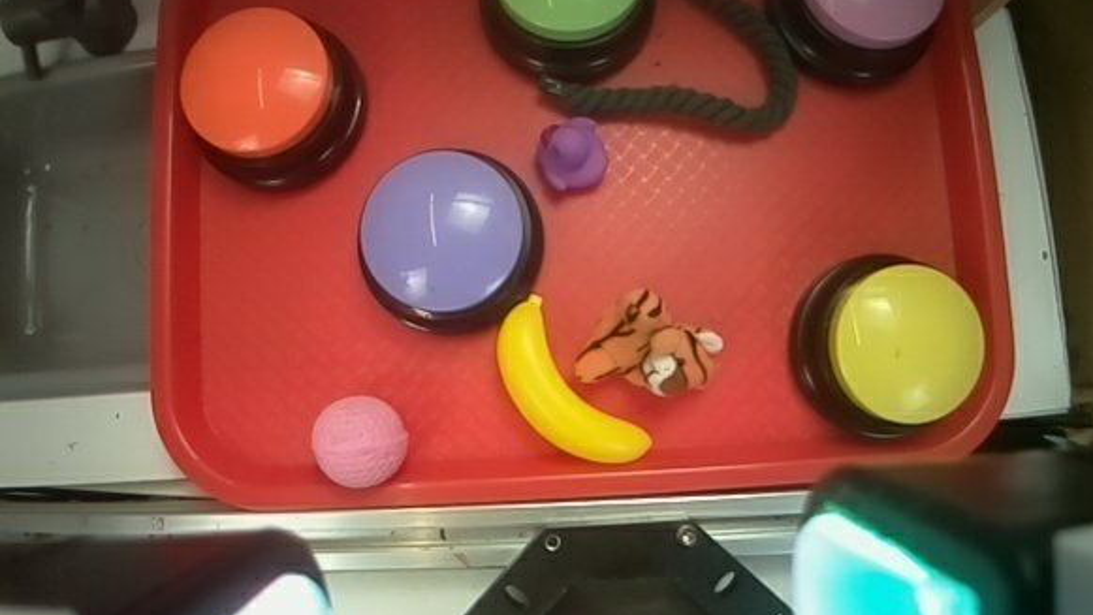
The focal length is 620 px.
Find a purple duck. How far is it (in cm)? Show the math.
Position in the image: (570, 157)
Endpoints: (560, 122), (582, 190)
Span in the image = sqrt((582 - 560)^2 + (190 - 122)^2) = 71 px
Actual span ≈ 3.2 cm
Distance from the camera = focal length * actual span / span in the image = 620 * 3.2 / 71 = 27.9 cm
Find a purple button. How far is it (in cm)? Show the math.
Position in the image: (448, 236)
Endpoints: (360, 240), (542, 240)
Span in the image = 542 - 360 = 182 px
Actual span ≈ 8.2 cm
Distance from the camera = focal length * actual span / span in the image = 620 * 8.2 / 182 = 27.9 cm
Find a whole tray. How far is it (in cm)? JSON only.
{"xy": [264, 290], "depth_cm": 29.5}
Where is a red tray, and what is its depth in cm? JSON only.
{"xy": [264, 452], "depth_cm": 28.9}
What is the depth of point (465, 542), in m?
0.287
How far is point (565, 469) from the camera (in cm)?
28.8
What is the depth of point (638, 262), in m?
0.300
